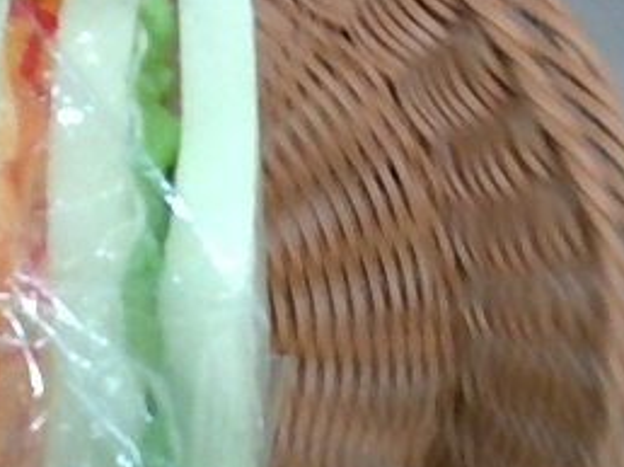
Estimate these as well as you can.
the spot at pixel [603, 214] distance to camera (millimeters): 210
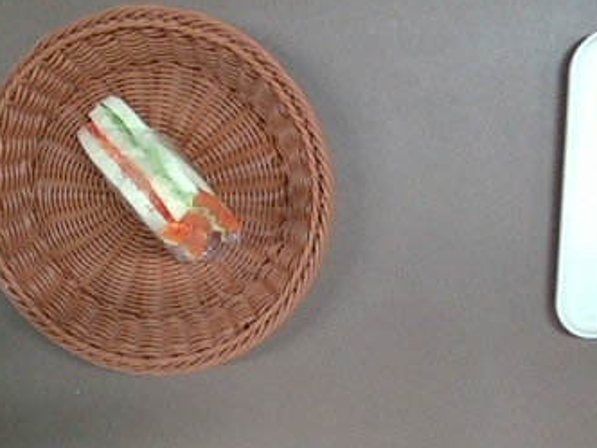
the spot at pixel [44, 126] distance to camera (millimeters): 587
